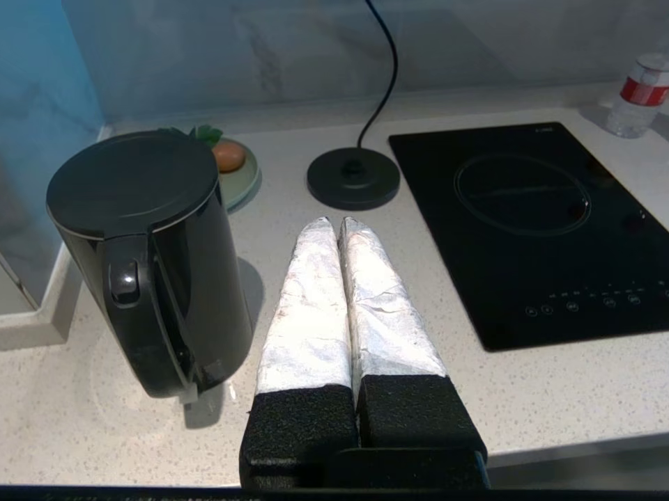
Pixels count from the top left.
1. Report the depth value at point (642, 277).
57.5 cm
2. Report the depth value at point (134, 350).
28.8 cm
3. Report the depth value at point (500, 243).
60.8 cm
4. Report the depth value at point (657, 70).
72.3 cm
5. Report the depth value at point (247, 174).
67.8 cm
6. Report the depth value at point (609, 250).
60.5 cm
